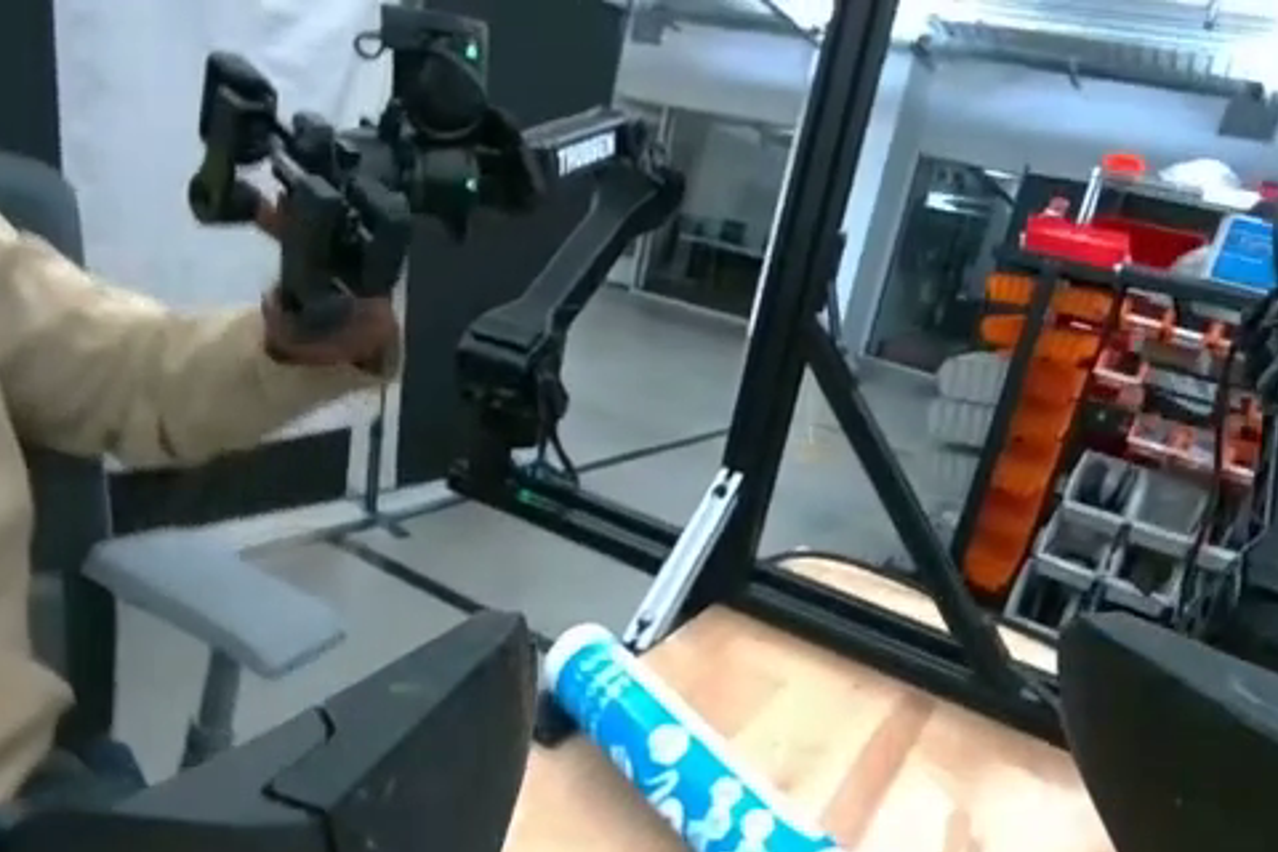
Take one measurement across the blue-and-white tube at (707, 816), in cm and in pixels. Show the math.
Actual size ≈ 4.1 cm
Edge pixels: (685, 839), (749, 775)
Apparent size = √((749 − 685)² + (839 − 775)²) = 91 px
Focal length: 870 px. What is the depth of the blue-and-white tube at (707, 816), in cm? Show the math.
Depth = focal length × actual size / apparent size = 870 × 4.1 / 91 = 39.2 cm
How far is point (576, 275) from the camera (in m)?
0.769
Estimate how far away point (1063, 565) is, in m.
2.061
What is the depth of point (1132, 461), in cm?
200.9
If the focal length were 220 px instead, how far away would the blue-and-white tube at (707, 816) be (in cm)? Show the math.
Depth = focal length × actual size / apparent size = 220 × 4.1 / 91 = 9.9 cm
